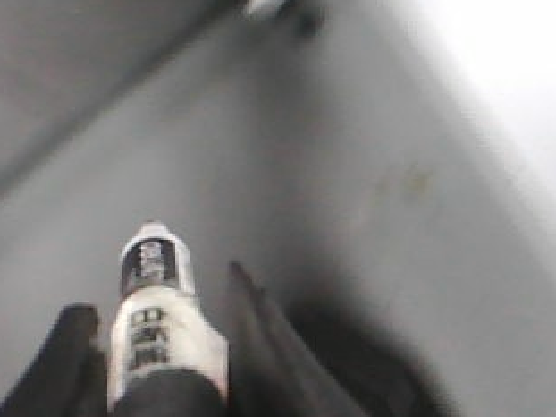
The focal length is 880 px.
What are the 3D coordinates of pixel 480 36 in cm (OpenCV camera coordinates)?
(8.6, -7.4, 39.2)

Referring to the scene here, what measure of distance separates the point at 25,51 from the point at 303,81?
391mm

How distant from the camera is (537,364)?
3.391ft

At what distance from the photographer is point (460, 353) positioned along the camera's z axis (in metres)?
1.071

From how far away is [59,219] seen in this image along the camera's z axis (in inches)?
53.09

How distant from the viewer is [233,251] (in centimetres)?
122.5

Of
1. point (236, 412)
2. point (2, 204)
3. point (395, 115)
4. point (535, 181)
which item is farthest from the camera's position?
point (2, 204)

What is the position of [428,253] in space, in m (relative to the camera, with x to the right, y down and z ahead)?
(0.179, 0.052, 1.116)

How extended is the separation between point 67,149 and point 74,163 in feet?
0.096

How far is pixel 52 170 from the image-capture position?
54.39 inches

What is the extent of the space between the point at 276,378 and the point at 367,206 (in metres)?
1.079

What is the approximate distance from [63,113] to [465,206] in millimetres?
610

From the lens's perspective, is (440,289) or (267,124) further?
(267,124)

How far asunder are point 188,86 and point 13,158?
0.306 meters

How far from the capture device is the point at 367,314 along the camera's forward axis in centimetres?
112.9

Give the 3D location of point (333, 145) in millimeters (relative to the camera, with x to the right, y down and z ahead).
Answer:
(74, -85, 1206)

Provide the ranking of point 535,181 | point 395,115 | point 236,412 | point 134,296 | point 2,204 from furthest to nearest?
point 2,204 > point 395,115 > point 535,181 > point 134,296 > point 236,412

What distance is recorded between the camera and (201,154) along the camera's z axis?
1.282m

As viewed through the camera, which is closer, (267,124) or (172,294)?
(172,294)

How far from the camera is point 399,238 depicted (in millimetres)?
1137

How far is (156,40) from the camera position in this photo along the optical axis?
1.293 metres

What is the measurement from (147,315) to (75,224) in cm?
126.1

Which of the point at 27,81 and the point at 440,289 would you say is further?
the point at 27,81
